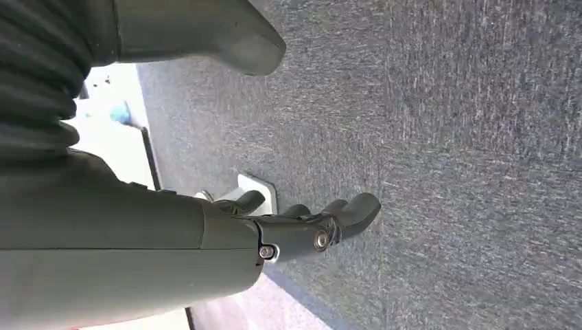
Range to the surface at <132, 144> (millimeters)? 2969 mm
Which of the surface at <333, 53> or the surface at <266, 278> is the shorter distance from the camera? the surface at <333, 53>
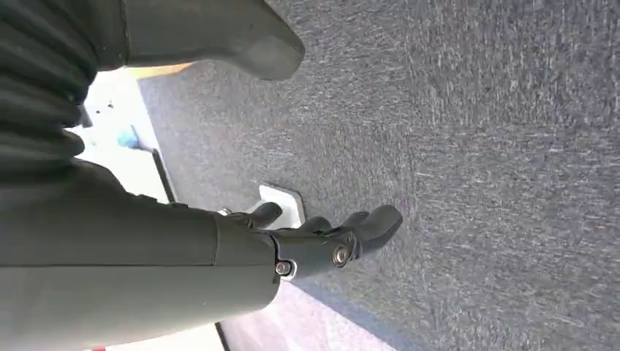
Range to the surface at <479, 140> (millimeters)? 640 mm
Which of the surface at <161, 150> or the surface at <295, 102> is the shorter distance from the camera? the surface at <295, 102>
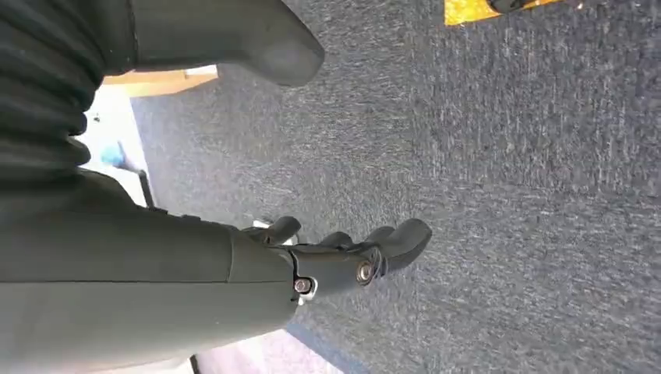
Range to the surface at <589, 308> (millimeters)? 603 mm
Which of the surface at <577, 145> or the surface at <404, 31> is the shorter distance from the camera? the surface at <577, 145>
